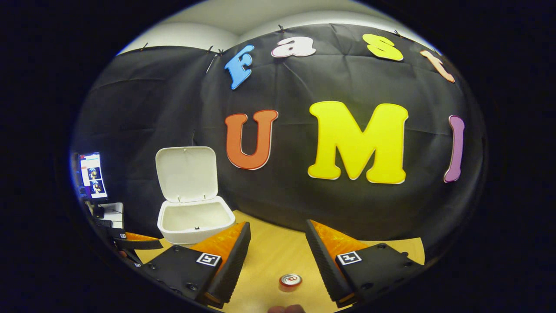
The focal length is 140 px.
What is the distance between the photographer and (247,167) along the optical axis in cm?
62.1

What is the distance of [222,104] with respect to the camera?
0.639m

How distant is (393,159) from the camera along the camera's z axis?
339 mm

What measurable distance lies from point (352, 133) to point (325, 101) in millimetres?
163

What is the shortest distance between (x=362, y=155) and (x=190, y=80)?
1039 mm

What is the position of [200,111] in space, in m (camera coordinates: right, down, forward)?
(-0.454, -0.329, 0.673)

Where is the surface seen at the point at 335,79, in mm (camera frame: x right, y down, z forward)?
(220, -354, 415)

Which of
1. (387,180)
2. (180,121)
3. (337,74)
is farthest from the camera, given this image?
(180,121)

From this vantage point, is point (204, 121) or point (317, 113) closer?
point (317, 113)

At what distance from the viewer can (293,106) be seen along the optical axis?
1.661 ft

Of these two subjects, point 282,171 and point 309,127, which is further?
point 282,171

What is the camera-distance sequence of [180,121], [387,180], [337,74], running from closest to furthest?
[387,180], [337,74], [180,121]

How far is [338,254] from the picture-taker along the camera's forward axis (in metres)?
0.072

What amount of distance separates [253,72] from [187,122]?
500 mm

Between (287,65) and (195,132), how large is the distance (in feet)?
2.109

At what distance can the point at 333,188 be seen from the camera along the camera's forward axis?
0.455 metres

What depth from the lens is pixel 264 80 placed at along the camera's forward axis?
1.799 ft

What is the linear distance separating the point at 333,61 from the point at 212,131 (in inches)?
27.82

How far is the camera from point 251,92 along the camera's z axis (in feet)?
1.879

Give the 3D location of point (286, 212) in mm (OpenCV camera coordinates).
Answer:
(33, 252, 566)

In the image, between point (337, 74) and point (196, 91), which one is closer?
point (337, 74)

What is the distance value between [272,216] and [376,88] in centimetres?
75.2

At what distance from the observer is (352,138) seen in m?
0.405
